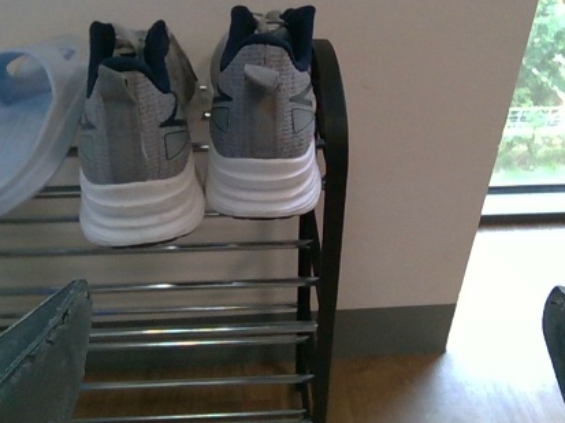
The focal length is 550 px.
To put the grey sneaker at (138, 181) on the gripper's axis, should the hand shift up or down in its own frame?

For pointing at the grey sneaker at (138, 181), the required vertical shift in the gripper's own frame is down.

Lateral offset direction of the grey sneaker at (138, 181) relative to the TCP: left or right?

With the gripper as reference, the grey sneaker at (138, 181) sits to the left.

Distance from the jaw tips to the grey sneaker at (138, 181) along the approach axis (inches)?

The remaining forward travel before the fingers are even with the grey sneaker at (138, 181) is 8.7 in.

